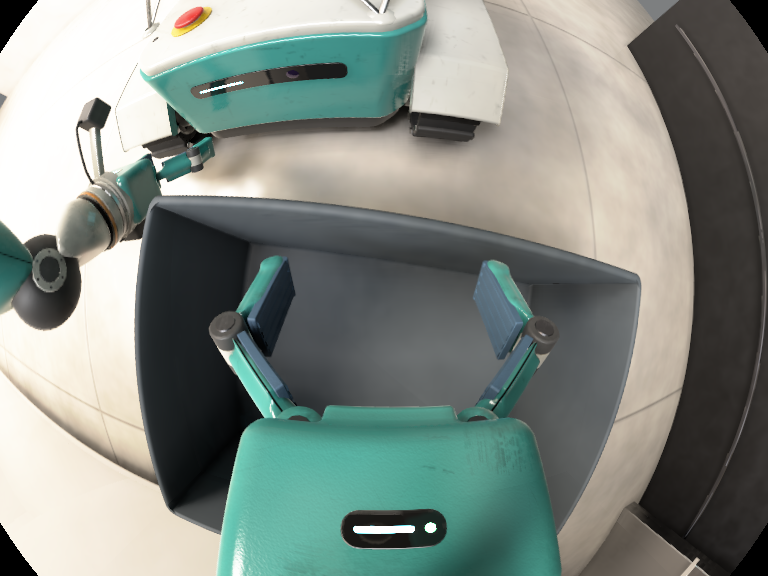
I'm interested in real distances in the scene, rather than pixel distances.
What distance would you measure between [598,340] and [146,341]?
0.408 meters

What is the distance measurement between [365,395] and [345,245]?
0.203 metres

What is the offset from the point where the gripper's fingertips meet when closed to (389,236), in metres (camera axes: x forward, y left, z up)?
(0.054, -0.003, 0.031)

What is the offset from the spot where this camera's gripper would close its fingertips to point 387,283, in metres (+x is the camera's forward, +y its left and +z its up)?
(0.210, -0.004, 0.000)

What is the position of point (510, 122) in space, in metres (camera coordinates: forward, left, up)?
(0.365, -0.214, 0.280)

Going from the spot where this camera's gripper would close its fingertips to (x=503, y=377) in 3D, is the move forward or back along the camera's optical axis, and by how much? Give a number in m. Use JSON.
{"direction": "back", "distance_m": 0.059}

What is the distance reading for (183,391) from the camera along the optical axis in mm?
202

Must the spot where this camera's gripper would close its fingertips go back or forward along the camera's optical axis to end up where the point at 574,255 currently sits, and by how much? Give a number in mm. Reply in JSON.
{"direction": "forward", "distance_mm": 25}

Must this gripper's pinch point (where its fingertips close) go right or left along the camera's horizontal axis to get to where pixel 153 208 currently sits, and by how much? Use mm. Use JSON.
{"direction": "left", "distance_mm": 172}

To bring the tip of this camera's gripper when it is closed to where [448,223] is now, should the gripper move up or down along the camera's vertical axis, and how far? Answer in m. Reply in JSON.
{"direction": "up", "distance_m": 0.033}

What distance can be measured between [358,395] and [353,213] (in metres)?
0.269

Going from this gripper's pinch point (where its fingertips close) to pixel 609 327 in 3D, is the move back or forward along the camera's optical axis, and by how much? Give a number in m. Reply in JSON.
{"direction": "forward", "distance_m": 0.063}

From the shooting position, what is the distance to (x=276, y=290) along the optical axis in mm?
113

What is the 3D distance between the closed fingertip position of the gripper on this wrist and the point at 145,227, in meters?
0.182

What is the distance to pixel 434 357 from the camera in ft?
1.149

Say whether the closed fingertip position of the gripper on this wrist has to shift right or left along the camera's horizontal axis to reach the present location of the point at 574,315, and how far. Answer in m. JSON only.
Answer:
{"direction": "right", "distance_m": 0.217}

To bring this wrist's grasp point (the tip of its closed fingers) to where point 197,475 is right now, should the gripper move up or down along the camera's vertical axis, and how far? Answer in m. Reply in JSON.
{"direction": "down", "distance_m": 0.221}

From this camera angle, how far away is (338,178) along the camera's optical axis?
0.349 meters

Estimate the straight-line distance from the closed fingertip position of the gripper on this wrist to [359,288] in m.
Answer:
0.210

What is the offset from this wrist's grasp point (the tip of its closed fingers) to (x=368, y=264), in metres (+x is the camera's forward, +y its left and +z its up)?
(0.208, 0.021, 0.024)
